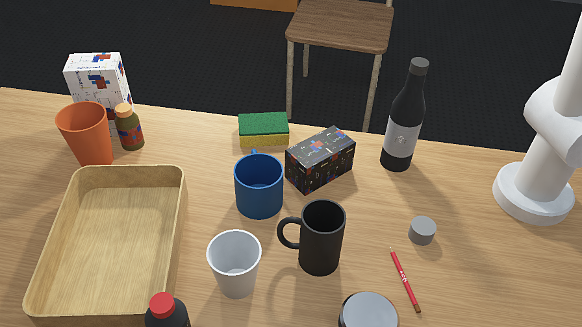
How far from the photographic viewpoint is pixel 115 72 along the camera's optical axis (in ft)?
2.849

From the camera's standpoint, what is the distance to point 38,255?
2.506 ft

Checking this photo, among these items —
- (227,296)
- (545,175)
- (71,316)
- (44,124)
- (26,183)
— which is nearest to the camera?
(71,316)

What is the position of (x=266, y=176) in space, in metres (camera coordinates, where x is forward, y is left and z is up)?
(0.867, 0.045, -0.024)

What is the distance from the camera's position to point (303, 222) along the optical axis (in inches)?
26.94

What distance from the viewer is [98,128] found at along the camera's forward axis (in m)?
0.832

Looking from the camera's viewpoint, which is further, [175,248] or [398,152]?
[398,152]

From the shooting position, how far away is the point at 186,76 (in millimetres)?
2563

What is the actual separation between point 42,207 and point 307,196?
0.471 meters

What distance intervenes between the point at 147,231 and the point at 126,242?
3.9 cm

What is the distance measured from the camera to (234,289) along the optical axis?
68.6 cm

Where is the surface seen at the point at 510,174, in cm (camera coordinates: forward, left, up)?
(87.4, -40.7, -2.1)

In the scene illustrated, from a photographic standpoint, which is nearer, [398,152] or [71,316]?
[71,316]

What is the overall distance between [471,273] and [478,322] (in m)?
0.085

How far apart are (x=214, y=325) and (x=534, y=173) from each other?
58.0cm

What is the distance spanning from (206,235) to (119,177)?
198mm

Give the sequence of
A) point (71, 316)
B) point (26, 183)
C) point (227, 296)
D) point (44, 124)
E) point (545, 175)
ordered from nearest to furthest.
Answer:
point (71, 316) < point (227, 296) < point (545, 175) < point (26, 183) < point (44, 124)

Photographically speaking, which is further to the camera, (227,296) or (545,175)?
(545,175)

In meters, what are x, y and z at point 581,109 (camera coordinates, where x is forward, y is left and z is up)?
(0.685, -0.421, 0.079)

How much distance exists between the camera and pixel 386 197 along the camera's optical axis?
873mm

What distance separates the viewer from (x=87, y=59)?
0.881 m

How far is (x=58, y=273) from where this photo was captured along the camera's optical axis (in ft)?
2.423

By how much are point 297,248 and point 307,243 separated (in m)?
0.057
